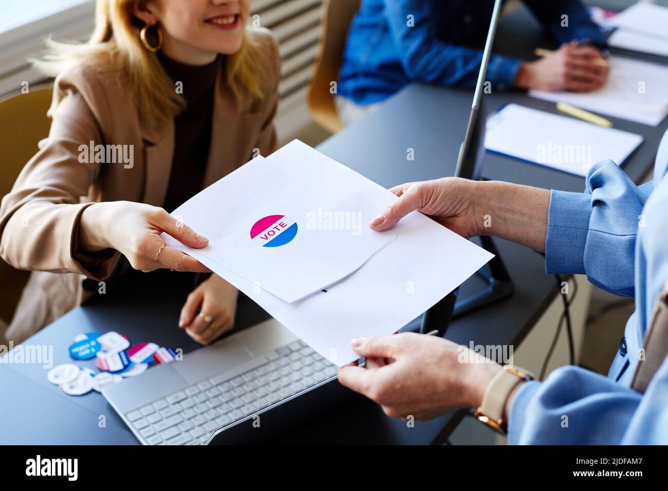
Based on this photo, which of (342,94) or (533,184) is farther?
(342,94)

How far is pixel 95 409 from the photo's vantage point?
91 cm

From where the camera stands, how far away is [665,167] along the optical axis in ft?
2.69

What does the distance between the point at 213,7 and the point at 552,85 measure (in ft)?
3.29

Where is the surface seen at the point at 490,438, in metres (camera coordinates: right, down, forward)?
(0.37, 0.46, 1.50)

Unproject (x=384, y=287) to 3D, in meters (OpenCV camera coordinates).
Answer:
(0.06, 0.05, 0.78)

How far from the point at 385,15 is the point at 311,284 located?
1.51m

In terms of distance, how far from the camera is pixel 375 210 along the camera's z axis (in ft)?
2.87

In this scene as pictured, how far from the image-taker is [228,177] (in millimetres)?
904

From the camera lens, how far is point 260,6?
2691 millimetres

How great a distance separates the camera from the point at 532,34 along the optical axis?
220 cm

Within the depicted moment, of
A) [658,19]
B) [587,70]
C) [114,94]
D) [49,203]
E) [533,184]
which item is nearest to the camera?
[49,203]

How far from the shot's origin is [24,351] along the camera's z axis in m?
1.00

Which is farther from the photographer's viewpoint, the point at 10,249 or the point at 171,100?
the point at 171,100

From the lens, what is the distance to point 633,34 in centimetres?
211

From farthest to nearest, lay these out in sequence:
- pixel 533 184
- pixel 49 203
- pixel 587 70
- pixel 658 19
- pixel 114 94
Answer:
pixel 658 19 > pixel 587 70 > pixel 533 184 > pixel 114 94 > pixel 49 203

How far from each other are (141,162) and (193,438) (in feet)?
2.05

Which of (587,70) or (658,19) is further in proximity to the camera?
(658,19)

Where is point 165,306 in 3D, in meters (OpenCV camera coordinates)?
(-0.29, 0.11, 1.10)

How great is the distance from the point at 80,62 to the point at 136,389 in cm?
66

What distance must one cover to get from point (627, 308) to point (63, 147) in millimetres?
2080

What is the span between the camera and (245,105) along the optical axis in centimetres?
143

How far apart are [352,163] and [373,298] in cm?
77
